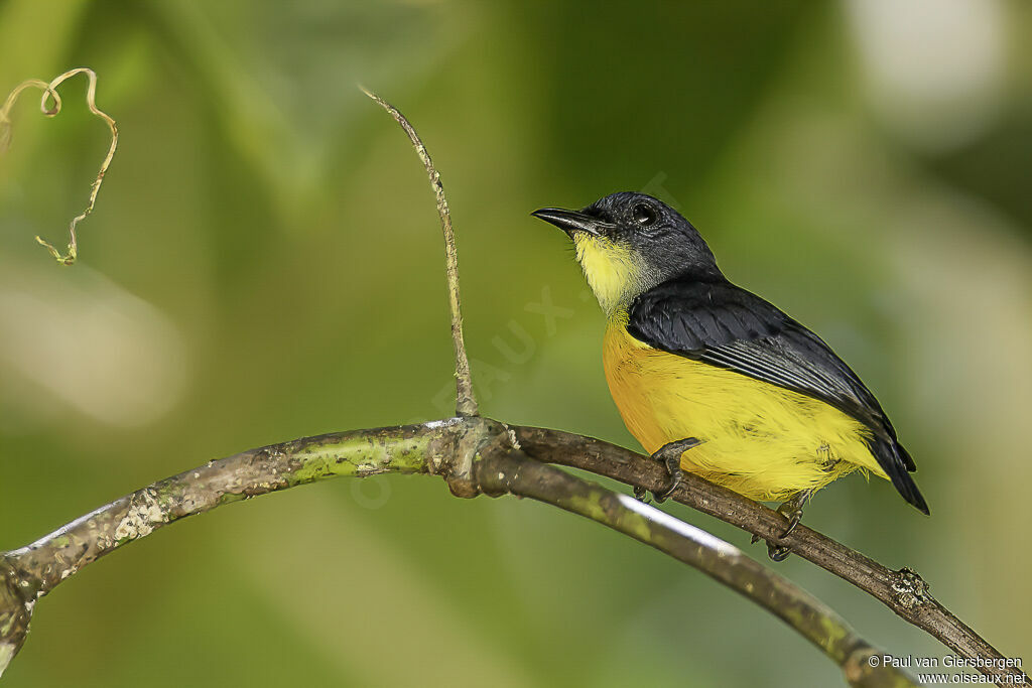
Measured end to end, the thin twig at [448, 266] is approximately 4.7 cm.
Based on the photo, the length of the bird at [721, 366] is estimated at 8.4 cm.
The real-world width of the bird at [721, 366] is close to 4.0 cm.
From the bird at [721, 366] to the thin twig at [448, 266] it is 6.1 cm.
